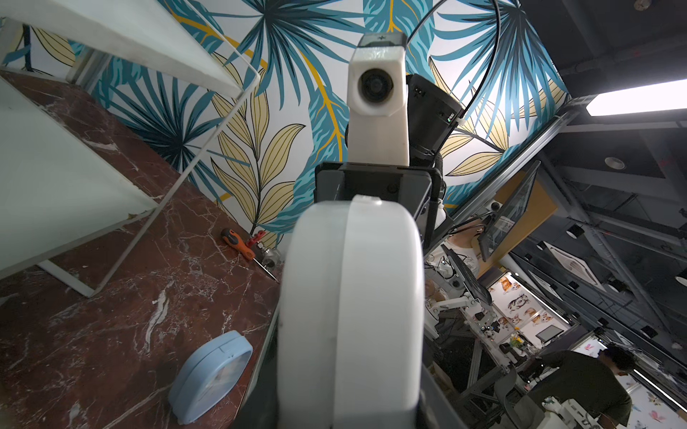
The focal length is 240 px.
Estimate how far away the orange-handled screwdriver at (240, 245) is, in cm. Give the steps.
Physical size ≈ 10.4 cm
Opposite edges: (222, 230), (254, 257)
Size in pixels = sqrt((254 - 222)^2 + (257 - 230)^2) = 42 px
Distance = focal length * physical size / size in pixels = 240 * 10.4 / 42 = 59.4 cm
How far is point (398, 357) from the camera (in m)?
0.064
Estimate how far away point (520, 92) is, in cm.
69.1
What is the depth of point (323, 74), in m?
0.660
